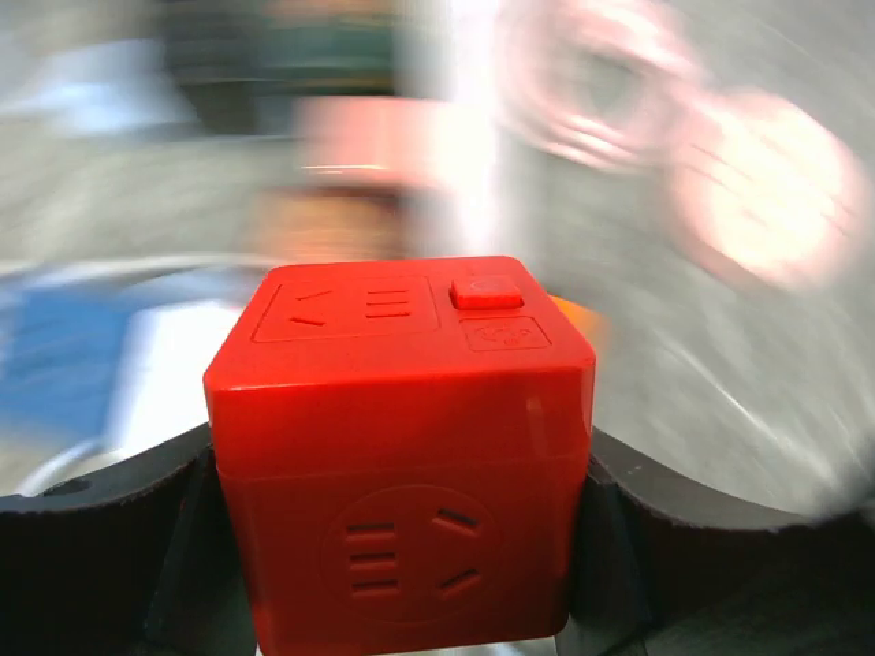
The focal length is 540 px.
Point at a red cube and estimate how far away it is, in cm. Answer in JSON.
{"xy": [402, 403], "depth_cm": 8.0}
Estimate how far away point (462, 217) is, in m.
0.312
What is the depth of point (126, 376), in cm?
28.9
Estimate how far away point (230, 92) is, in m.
0.302
